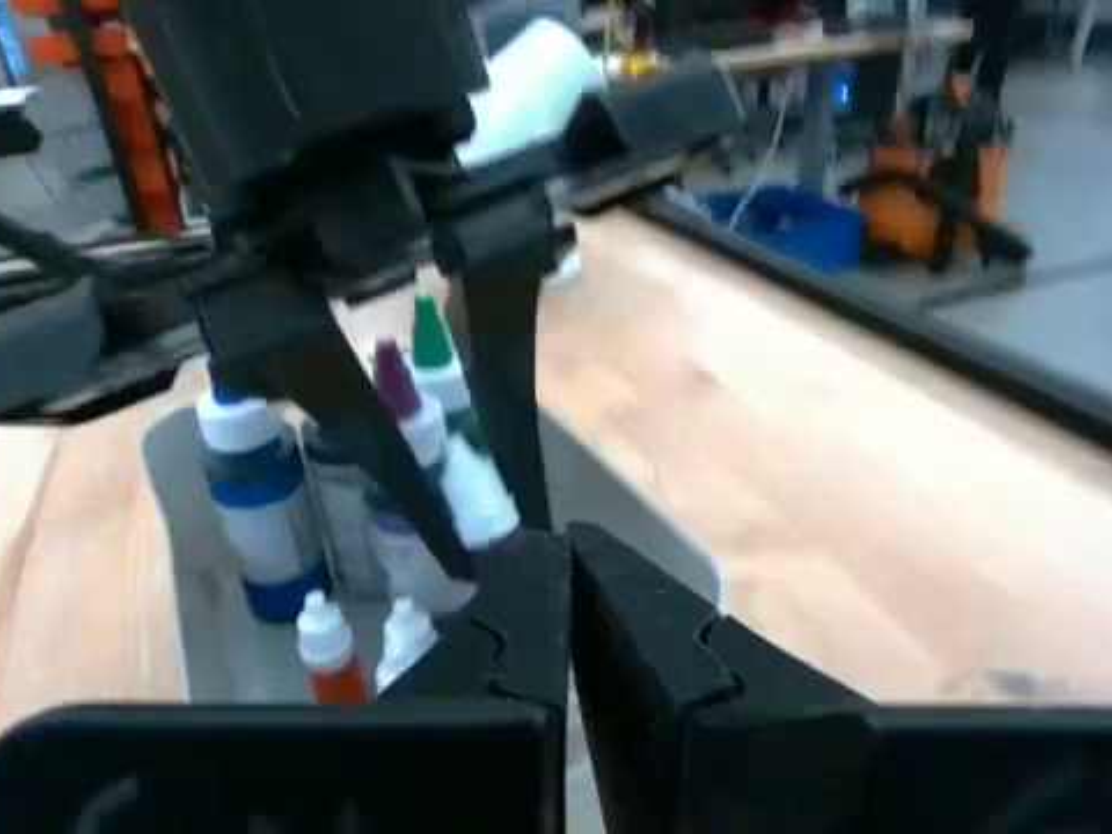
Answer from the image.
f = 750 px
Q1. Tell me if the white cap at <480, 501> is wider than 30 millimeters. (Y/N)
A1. N

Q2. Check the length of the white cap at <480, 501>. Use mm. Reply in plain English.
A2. Estimated 28 millimeters.

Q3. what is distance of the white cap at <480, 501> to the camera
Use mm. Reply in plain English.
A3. Around 187 millimeters.

